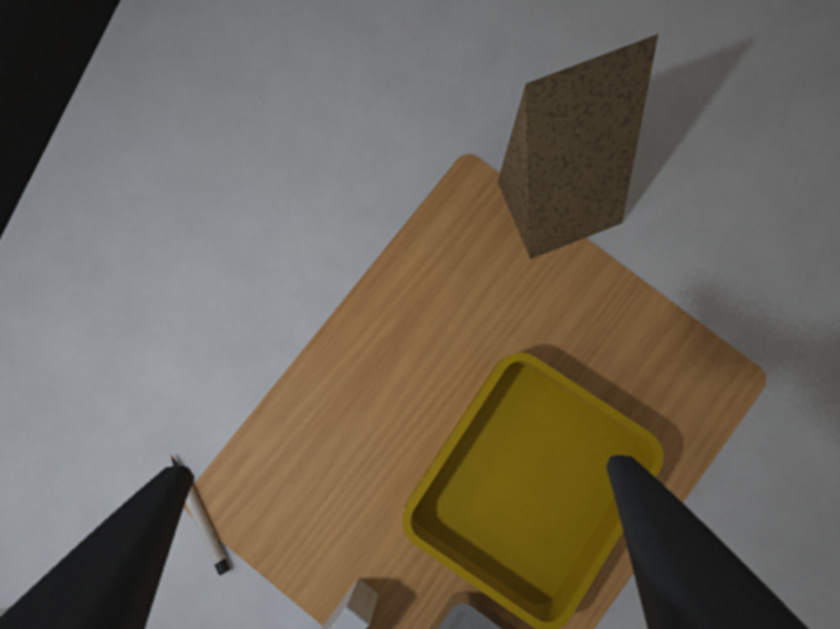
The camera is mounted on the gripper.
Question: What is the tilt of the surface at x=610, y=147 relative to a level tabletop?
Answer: 63 degrees

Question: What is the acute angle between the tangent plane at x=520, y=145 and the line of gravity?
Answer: 0 degrees

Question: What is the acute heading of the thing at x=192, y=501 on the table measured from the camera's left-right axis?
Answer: 63 degrees

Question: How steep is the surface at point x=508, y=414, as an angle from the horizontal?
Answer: 0 degrees

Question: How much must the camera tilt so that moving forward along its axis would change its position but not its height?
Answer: 82 degrees

